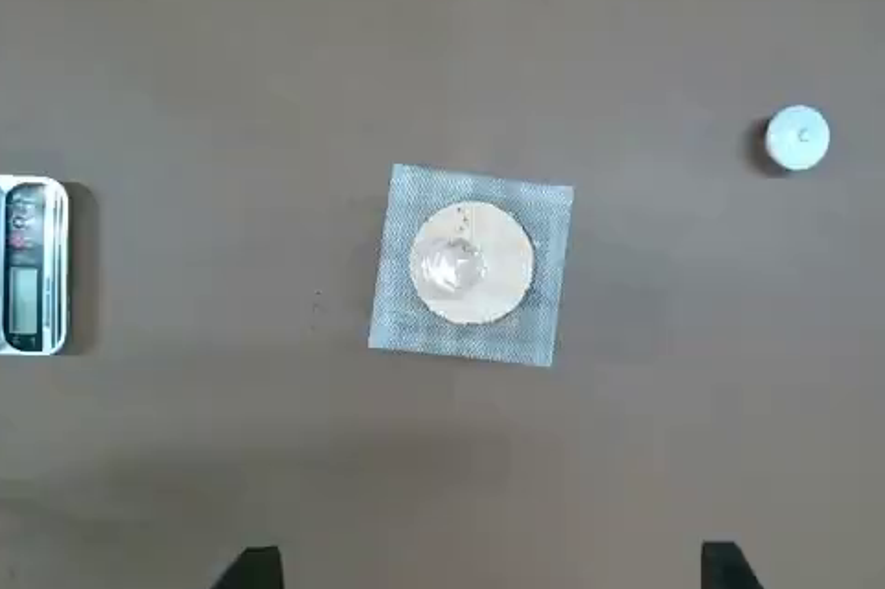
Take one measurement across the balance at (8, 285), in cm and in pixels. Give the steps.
Actual size ≈ 14.7 cm
Edge pixels: (8, 175), (8, 354)
Size in pixels = 354 − 175 = 179 px
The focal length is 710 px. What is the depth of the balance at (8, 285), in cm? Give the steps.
Distance from the camera = focal length × actual size ÷ size in pixels = 710 × 14.7 ÷ 179 = 58.3 cm
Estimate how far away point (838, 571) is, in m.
0.62
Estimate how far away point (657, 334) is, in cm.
61.2
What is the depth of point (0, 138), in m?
0.60
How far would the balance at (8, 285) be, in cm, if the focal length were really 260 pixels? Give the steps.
Distance from the camera = focal length × actual size ÷ size in pixels = 260 × 14.7 ÷ 179 = 21.4 cm
